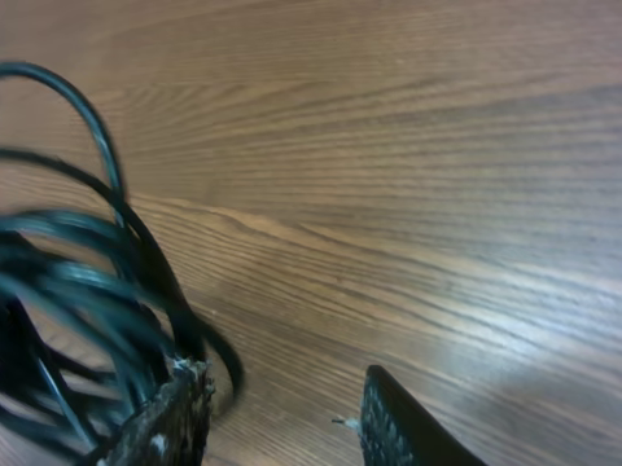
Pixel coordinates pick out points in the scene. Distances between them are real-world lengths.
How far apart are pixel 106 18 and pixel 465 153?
0.533m

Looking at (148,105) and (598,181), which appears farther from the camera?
(148,105)

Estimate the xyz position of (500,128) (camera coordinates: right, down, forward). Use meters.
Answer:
(0.117, -0.064, 0.264)

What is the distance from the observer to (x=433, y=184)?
0.903ft

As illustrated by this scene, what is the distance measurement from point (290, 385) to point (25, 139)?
1.809 ft

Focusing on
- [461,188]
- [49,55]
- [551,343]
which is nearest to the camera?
[551,343]

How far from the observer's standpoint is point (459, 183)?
0.878 ft

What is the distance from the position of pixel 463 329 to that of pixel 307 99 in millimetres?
213

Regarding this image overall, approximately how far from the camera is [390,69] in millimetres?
314

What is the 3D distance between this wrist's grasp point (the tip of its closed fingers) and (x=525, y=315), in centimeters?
18.2

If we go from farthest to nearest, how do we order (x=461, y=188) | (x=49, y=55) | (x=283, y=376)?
(x=49, y=55) > (x=283, y=376) > (x=461, y=188)

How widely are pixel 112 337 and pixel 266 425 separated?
20.5 cm

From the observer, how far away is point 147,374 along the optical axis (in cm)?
11.8

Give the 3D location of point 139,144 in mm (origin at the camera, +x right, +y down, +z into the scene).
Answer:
(-185, -96, 443)

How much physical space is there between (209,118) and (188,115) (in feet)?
0.098

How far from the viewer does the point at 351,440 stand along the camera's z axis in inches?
10.18

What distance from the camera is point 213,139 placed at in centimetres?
38.9

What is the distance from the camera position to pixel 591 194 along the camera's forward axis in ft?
0.760

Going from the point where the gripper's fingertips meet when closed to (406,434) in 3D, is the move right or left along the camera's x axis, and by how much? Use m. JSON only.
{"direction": "right", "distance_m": 0.019}

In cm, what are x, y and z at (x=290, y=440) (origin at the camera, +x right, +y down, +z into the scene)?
(-1.3, 13.7, 27.7)

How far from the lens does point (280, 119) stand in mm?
354

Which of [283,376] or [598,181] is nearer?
[598,181]

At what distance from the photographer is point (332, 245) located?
300mm

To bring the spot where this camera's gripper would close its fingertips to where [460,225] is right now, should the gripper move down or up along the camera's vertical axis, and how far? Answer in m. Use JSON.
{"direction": "up", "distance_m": 0.039}

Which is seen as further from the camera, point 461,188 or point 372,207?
point 372,207

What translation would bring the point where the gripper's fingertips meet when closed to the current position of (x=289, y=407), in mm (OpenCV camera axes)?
(-10, 83, 189)
